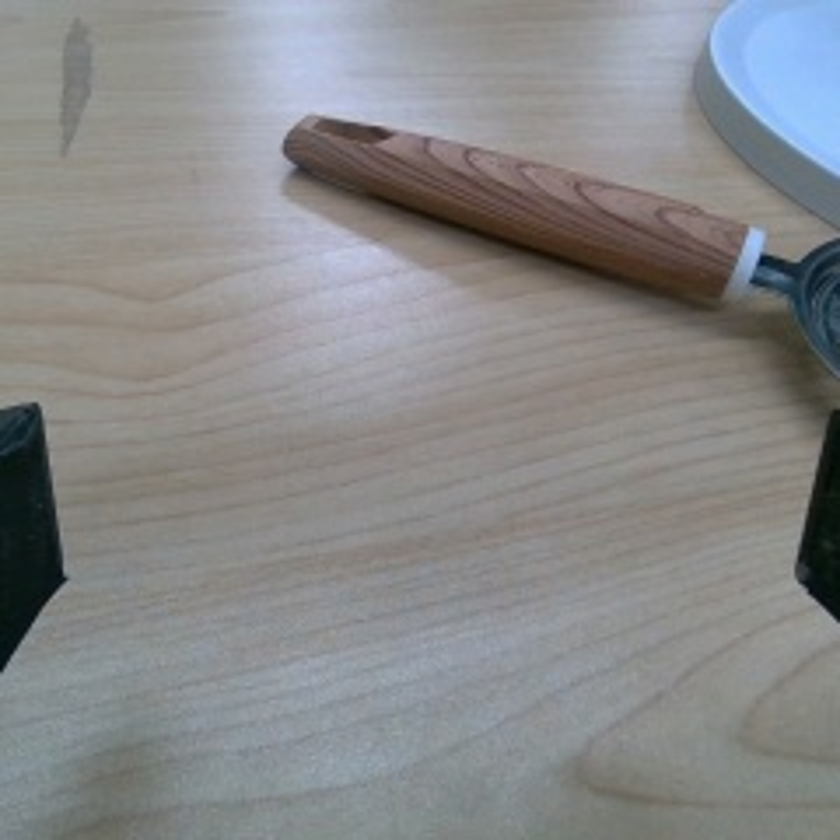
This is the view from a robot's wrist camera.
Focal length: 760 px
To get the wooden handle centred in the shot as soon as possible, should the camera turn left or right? right
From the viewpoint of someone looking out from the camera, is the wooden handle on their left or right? right
